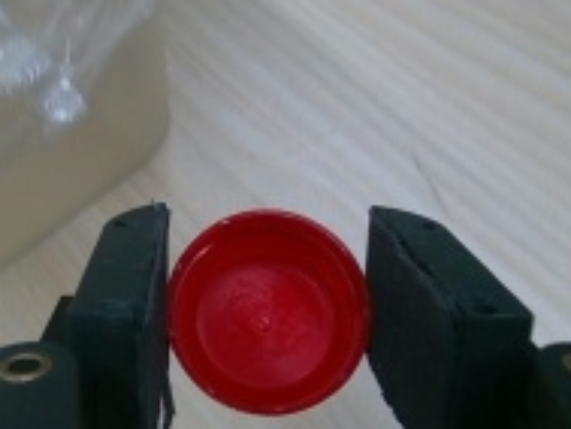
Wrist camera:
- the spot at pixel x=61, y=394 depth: 6.3 centimeters
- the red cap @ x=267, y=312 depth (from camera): 9.4 centimeters
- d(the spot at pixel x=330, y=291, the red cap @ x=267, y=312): 1.0 centimeters
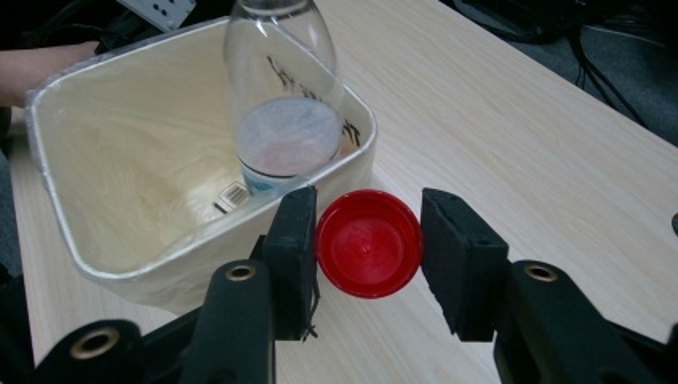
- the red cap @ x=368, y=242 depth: 9.5 centimeters
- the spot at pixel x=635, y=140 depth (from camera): 37.5 centimeters
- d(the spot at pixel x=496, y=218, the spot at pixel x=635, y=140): 20.3 centimeters
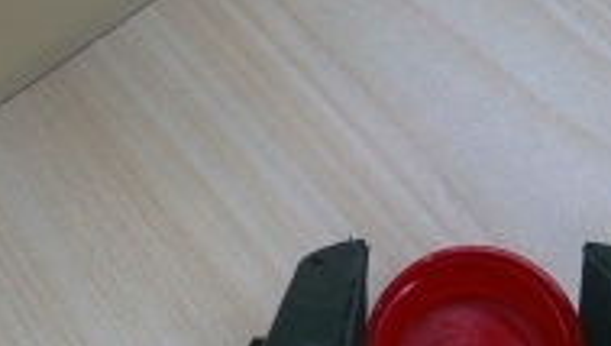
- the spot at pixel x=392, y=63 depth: 14.1 centimeters
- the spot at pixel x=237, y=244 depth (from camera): 12.8 centimeters
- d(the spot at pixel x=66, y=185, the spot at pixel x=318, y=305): 7.6 centimeters
